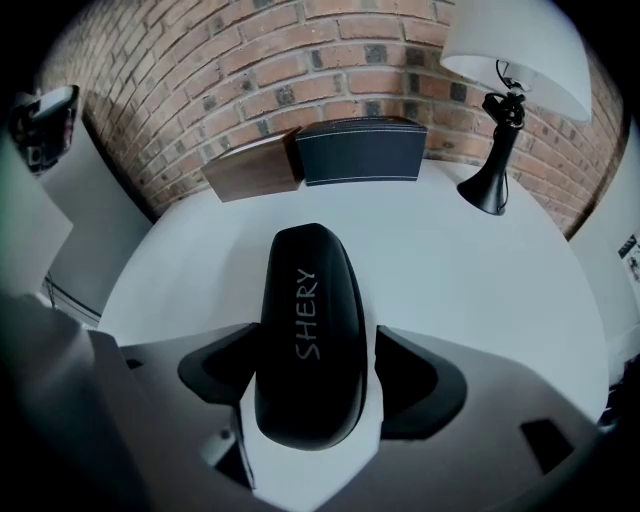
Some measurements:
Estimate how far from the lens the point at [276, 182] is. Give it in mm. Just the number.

266

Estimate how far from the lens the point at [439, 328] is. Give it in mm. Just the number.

104

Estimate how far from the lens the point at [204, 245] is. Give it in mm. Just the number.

236

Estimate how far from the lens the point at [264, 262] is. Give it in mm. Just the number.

185

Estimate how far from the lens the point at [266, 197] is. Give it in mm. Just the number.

286

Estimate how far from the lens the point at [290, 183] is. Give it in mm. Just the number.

267

